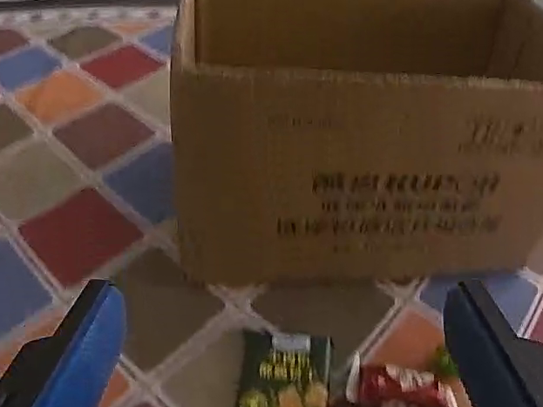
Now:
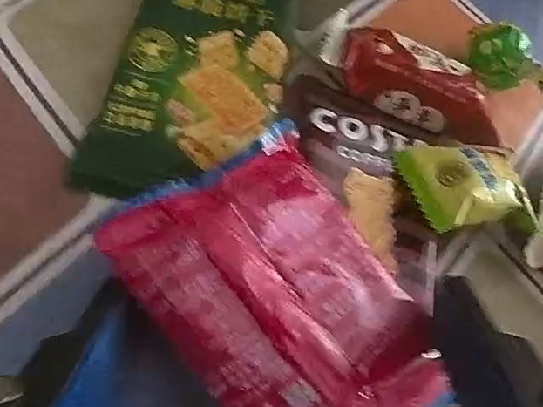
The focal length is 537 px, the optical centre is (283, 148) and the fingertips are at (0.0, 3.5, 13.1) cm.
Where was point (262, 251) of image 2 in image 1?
out of view
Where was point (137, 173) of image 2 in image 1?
out of view
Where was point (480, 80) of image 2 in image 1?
[441, 382]
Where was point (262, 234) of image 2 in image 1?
out of view
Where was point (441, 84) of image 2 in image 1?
[416, 395]
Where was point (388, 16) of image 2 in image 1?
[386, 346]
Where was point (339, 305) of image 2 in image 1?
out of view
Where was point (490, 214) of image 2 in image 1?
out of view
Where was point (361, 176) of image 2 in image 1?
out of view
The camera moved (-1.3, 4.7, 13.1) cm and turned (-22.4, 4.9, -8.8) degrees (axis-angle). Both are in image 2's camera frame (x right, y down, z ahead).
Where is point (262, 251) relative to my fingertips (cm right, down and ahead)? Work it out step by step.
Match in image 1: out of view, so can't triangulate
Depth by eye ~ 11.1 cm
Right of the camera = (x - centre x) * depth / focal length = (262 - 283) * 11.1 / 537 = -0.4 cm
Down from the camera = (y - centre y) * depth / focal length = (251 - 148) * 11.1 / 537 = 2.1 cm
From the fingertips = (right, down, depth) - fingertips = (-0.4, 2.1, 11.1) - (0.0, 3.5, 13.1) = (-0.4, -1.4, -2.0) cm
Between the fingers? maybe
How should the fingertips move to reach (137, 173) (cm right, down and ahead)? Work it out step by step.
Match in image 1: out of view, so can't triangulate
Depth by eye ~ 13.1 cm
Right of the camera = (x - centre x) * depth / focal length = (137 - 283) * 13.1 / 537 = -3.6 cm
Down from the camera = (y - centre y) * depth / focal length = (173 - 148) * 13.1 / 537 = 0.6 cm
From the fingertips = (right, down, depth) - fingertips = (-3.6, 0.6, 13.1) - (0.0, 3.5, 13.1) = (-3.6, -2.9, 0.0) cm
Between the fingers? no
